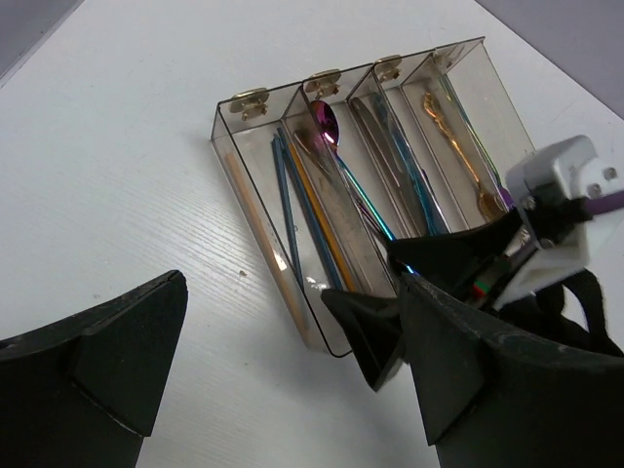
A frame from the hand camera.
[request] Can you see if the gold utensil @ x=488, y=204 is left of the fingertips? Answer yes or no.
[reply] no
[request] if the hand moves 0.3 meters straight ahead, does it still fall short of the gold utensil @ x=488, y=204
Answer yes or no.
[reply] no
